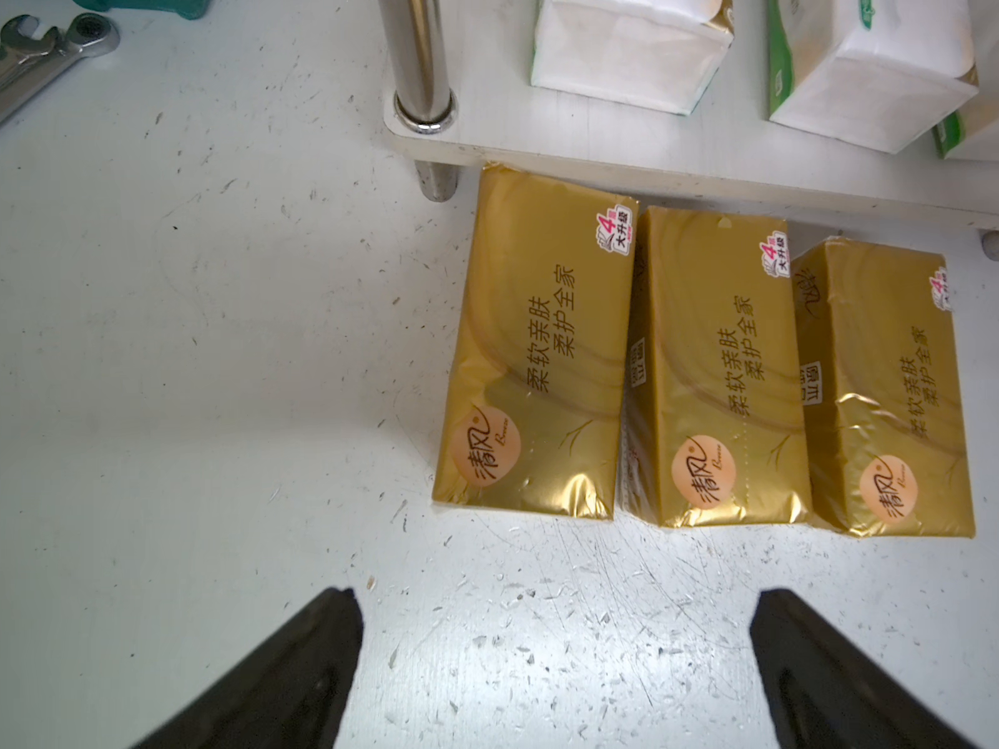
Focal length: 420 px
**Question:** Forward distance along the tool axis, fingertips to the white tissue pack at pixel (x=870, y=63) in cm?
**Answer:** Approx. 18.6 centimeters

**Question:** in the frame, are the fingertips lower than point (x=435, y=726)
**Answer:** No

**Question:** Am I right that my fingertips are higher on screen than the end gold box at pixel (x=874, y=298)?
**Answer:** No

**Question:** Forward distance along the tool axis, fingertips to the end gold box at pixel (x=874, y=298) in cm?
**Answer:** Approx. 16.4 centimeters

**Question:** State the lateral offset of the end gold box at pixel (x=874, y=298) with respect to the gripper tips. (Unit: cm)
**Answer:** 17.7 centimeters right

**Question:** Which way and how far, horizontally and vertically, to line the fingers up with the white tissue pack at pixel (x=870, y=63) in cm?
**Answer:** 15.4 centimeters right / 12.3 centimeters up

